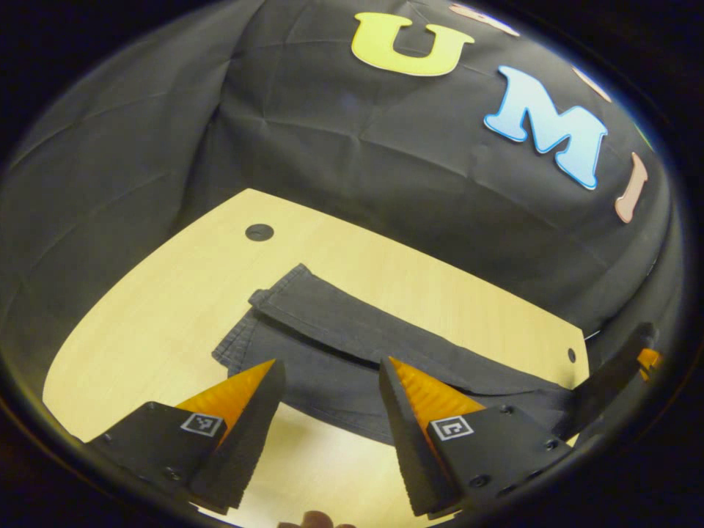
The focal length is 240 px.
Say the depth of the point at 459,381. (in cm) The depth is 31.1 cm.
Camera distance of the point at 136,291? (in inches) Roughly 11.2 in.
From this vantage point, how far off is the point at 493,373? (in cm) Approximately 34.5 cm.
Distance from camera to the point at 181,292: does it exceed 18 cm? Yes
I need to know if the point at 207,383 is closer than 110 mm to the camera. No
